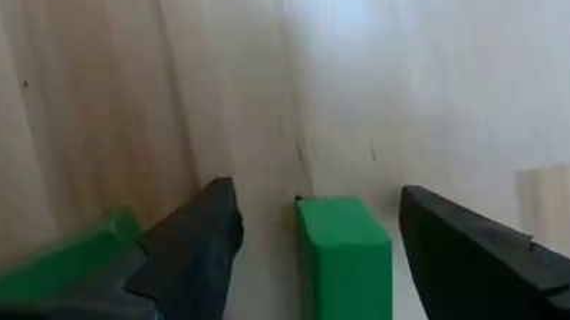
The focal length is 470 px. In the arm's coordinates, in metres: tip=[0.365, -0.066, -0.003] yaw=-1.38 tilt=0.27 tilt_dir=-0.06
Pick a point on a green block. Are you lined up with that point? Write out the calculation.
Green block: pixel (345, 243)
Going straight down, the gripper lands at: (326, 201)
Offset right in the image ≈ 0.000 m
Offset up in the image ≈ -0.002 m
Image right, in the arm's axes = (cos(yaw), sin(yaw)) = (cos(-1.38), sin(-1.38)) = (0.190, -0.982)
Image up, in the arm's axes = (-sin(yaw), cos(yaw)) = (0.982, 0.190)
Move = offset right × image right + offset up × image up = 0.000 × (0.190, -0.982) + (-0.002) × (0.982, 0.190) = (-0.002, 0.000) m
New position = tip + move = (0.365, -0.066) + (-0.002, 0.000) = (0.363, -0.066) m
Distance to move = √((-0.002)² + 0.000²) = 0.002 m
Lined up (within 0.02 m)? 0.002 < 0.02, so yes
